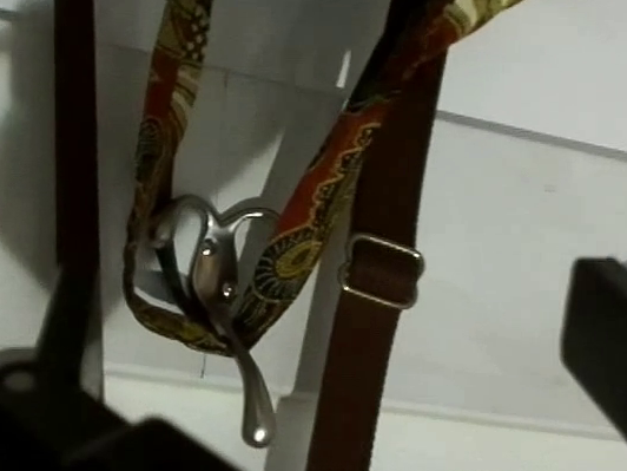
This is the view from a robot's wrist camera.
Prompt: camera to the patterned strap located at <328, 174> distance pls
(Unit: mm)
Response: 339 mm, roughly.

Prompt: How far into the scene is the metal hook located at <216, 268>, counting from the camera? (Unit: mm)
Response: About 353 mm from the camera.

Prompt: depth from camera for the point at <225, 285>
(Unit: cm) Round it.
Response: Depth: 35 cm.

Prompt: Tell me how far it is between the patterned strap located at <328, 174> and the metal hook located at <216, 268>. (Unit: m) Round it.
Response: They're about 0.06 m apart.

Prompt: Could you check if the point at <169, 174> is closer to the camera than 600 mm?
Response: Yes

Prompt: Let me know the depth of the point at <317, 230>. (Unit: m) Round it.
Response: The depth is 0.34 m.

